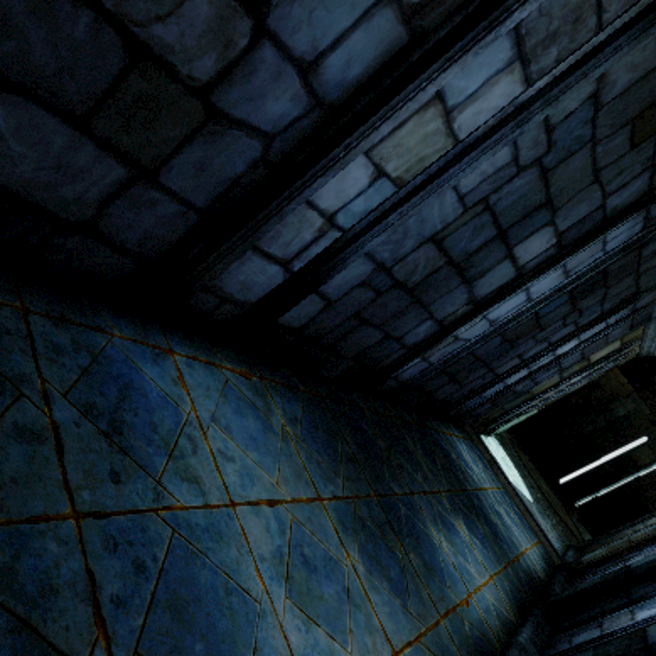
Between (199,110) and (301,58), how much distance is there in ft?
1.73

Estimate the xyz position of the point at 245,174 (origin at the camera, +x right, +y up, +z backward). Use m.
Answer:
(-0.47, 0.83, -2.93)

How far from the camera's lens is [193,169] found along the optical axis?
2.70 meters

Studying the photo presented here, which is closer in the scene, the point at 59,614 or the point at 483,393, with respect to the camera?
the point at 59,614

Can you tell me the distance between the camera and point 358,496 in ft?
14.9

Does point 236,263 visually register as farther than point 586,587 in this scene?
No

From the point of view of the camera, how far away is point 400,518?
201 inches

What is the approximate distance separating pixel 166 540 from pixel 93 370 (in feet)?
2.99

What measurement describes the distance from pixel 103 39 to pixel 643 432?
23220 millimetres

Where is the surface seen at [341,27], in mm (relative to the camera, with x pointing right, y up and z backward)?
(39, 1351, -2501)

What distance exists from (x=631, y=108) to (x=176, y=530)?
4.29 meters

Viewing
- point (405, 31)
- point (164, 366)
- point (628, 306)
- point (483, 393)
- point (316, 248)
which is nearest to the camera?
point (405, 31)

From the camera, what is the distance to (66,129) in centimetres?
217

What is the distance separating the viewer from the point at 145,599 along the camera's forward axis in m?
2.02

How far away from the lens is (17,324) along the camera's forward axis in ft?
7.55

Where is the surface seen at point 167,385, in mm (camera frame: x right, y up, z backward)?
(-964, -344, -3085)

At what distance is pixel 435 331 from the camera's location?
249 inches

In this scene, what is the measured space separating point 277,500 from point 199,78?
2.43m

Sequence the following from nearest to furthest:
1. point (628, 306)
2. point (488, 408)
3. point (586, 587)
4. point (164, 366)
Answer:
point (164, 366) → point (586, 587) → point (628, 306) → point (488, 408)

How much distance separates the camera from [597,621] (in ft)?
19.3

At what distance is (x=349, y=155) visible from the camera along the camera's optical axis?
10.5ft

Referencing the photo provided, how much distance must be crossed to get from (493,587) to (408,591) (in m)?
2.48
